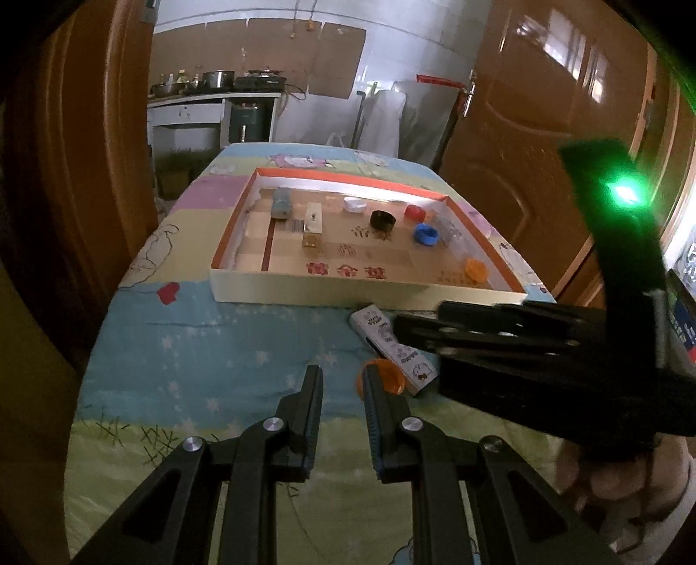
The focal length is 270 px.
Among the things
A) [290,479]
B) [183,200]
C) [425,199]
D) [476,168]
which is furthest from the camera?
[476,168]

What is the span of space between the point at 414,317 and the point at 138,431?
18.2cm

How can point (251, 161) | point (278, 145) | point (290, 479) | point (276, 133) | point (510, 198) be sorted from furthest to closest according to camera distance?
1. point (276, 133)
2. point (510, 198)
3. point (278, 145)
4. point (251, 161)
5. point (290, 479)

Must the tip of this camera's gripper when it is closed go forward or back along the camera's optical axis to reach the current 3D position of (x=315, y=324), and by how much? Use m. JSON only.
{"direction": "forward", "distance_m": 0.068}

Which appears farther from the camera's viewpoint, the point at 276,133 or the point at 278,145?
the point at 276,133

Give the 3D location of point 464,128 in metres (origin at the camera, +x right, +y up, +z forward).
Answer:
(0.512, 0.752, 0.877)

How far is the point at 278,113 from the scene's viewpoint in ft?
4.487

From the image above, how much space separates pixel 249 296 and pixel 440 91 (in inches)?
62.66

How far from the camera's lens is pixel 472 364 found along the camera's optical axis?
0.280 ft

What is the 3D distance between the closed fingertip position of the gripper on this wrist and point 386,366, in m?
0.052

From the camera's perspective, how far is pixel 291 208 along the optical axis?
1.001 ft

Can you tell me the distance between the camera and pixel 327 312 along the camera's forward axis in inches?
8.21

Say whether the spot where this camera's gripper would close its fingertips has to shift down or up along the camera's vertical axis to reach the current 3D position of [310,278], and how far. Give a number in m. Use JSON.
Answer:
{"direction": "up", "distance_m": 0.053}

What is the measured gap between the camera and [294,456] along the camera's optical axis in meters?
0.069

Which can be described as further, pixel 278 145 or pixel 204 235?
pixel 278 145

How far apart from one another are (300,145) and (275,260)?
1.602 feet

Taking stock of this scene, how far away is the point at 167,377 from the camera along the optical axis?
0.140 m

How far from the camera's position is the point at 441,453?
6.4 centimetres

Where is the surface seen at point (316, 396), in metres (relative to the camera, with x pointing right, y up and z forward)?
(-0.011, -0.034, 0.095)

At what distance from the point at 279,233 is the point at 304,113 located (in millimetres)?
1954

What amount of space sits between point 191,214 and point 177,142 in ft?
6.164

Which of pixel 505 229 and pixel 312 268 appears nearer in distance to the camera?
pixel 312 268

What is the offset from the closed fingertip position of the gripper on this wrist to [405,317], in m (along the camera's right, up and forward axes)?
(0.037, 0.027, 0.027)

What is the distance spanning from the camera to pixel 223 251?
203 millimetres

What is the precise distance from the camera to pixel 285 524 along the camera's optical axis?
101mm

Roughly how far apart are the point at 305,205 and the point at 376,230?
95 mm

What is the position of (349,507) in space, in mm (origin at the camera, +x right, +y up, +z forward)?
(3, -111, 115)
